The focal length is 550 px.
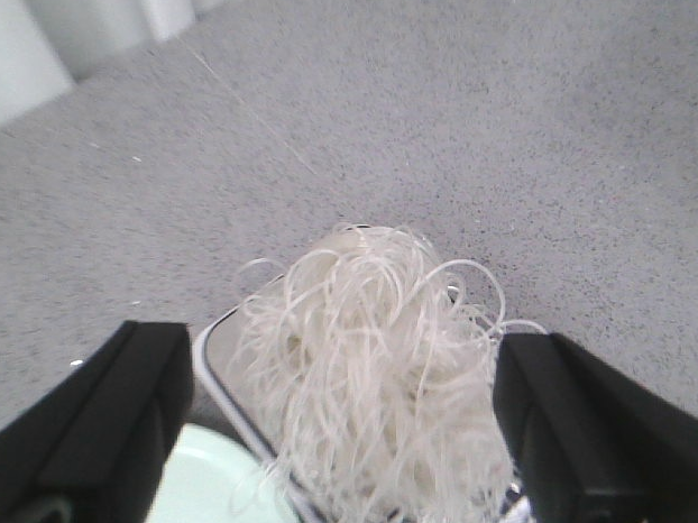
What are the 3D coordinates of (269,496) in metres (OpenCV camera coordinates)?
(-0.041, 0.121, 0.292)

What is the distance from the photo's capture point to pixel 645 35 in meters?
0.503

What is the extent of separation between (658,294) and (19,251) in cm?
43.4

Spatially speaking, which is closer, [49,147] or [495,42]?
[49,147]

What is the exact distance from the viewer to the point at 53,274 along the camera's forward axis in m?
0.371

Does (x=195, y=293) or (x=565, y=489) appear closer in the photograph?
(x=565, y=489)

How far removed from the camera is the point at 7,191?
40.2 centimetres

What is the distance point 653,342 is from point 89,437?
0.367m

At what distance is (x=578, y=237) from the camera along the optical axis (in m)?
0.396

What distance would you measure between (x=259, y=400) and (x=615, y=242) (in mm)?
271

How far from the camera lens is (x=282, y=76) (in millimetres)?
464

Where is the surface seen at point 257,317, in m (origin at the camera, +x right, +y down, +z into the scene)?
(-0.052, 0.032, 0.316)

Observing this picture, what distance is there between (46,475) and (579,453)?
0.229 feet

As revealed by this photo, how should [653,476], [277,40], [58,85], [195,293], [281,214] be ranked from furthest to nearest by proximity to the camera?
1. [277,40]
2. [58,85]
3. [281,214]
4. [195,293]
5. [653,476]

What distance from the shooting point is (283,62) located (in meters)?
0.473

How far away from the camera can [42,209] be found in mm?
395

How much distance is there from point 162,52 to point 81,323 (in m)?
0.252

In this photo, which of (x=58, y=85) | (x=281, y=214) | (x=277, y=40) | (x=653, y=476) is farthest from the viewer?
(x=277, y=40)

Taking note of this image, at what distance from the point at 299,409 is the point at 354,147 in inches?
8.65

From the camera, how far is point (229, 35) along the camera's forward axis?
0.487 m

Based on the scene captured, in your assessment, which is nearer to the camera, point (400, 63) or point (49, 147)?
point (49, 147)

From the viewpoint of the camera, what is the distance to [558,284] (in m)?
0.378

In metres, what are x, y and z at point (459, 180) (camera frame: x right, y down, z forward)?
(0.084, -0.062, 0.418)
